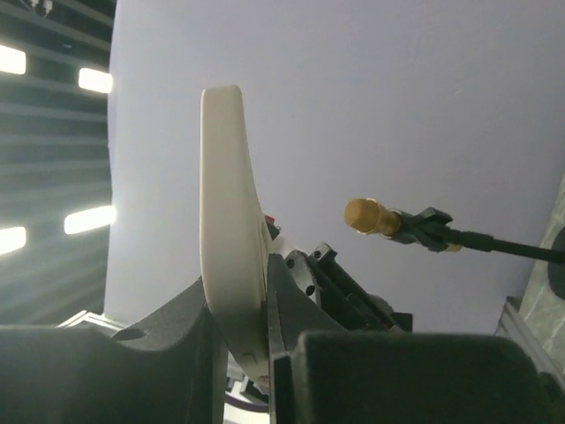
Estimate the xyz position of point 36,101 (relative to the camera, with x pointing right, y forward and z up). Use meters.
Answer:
(-1.388, 2.081, 0.626)

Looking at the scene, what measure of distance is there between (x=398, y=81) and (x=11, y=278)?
2.50 metres

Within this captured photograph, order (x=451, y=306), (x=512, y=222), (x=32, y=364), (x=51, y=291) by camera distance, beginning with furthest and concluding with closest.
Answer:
(x=51, y=291) → (x=451, y=306) → (x=512, y=222) → (x=32, y=364)

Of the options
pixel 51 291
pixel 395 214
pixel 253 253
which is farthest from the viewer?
pixel 51 291

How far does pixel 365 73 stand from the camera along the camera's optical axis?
69.3 centimetres

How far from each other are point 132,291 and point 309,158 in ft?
1.80

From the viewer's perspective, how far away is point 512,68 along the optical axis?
0.63m

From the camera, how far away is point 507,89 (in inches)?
25.28

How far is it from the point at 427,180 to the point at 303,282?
20.22 inches

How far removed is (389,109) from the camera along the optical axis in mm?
695

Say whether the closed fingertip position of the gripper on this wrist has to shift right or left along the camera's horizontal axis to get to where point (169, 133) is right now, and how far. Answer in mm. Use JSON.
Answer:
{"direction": "left", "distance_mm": 234}

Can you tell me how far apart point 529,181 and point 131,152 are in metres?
0.79

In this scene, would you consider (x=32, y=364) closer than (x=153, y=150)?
Yes

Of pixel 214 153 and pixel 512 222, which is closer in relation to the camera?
pixel 214 153

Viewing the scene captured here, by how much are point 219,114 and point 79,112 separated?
2.67 meters

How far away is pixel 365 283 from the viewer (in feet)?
2.54

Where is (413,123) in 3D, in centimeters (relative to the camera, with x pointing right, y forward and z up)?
(23.2, 68.9, 15.8)

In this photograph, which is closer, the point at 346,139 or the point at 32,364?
the point at 32,364

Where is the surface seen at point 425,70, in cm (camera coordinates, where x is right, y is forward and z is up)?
(24.6, 66.7, 24.4)

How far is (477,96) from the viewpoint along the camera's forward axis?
65.5 centimetres

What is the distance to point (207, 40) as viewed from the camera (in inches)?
29.71

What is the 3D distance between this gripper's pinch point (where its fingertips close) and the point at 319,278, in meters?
0.14

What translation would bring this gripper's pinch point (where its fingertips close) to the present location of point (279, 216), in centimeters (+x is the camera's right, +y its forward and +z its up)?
(0.5, 64.3, 0.8)

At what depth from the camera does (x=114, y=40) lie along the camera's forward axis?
810 mm

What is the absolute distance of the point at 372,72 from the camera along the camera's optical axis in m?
0.69

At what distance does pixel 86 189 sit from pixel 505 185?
261.5cm

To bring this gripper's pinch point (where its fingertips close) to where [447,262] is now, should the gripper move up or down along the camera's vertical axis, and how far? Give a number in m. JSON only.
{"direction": "down", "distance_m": 0.077}
